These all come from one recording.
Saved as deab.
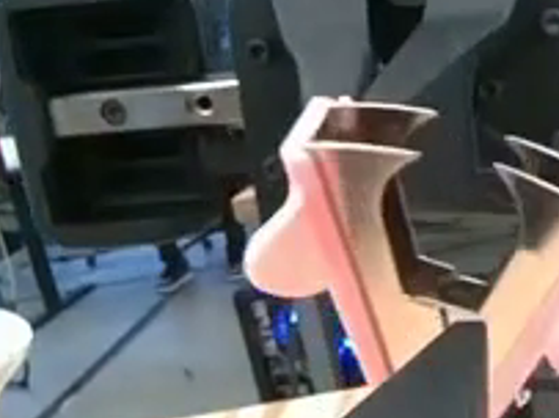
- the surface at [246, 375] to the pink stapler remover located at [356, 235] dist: 116 inches
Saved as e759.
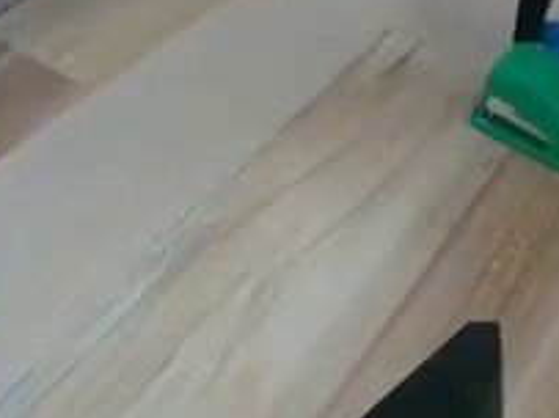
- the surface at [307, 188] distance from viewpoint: 9 inches
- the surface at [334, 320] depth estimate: 8 inches
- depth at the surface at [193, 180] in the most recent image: 9 inches
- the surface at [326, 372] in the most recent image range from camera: 8 inches
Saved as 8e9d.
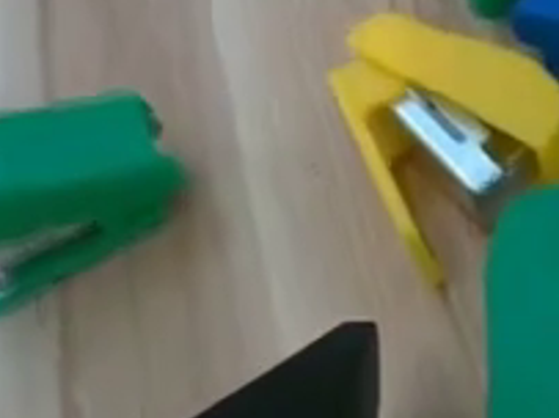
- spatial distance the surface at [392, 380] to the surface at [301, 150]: 2 inches
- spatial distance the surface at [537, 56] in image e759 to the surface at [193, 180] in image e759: 4 inches
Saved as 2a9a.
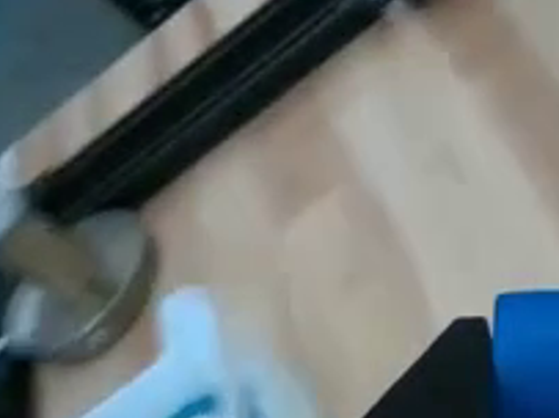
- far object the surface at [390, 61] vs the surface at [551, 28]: the surface at [390, 61]
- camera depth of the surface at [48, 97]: 111 inches
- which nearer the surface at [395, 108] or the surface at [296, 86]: the surface at [395, 108]
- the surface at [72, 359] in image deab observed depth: 146 inches
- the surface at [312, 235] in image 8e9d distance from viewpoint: 6 inches
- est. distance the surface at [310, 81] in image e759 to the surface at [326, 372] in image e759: 4 inches
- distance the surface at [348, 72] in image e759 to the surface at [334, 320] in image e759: 3 inches
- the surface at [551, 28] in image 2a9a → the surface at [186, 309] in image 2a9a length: 9 inches
